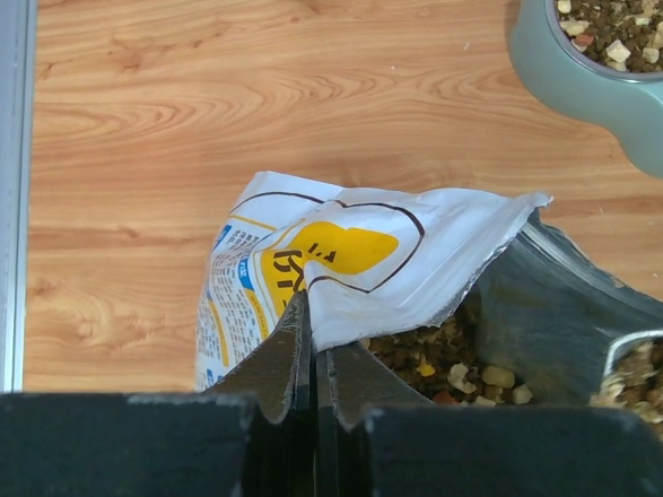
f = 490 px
Where along the depth axis is the spot at pixel column 417, row 291, counting from the camera? Answer in a sentence.
The camera is 4.8 in from the spot at pixel column 417, row 291.
Checking: how far is the spot at pixel column 31, row 38 from the spot at pixel column 494, row 15? Tell me briefly.
17.9 in or so.
which is nearer, the spot at pixel column 31, row 38 or the spot at pixel column 71, row 484
Tell me briefly.
The spot at pixel column 71, row 484, I think.
Is it the spot at pixel column 32, row 78 or the spot at pixel column 494, row 15 that's closer to the camera? Answer in a sentence.
The spot at pixel column 494, row 15 is in front.
Camera-to-spot at pixel column 165, row 306 range? Tell me briefly.
Looks like 17.4 in.
what is distance of the spot at pixel column 211, row 198 to the camera
Tell me briefly.
17.5 in from the camera.
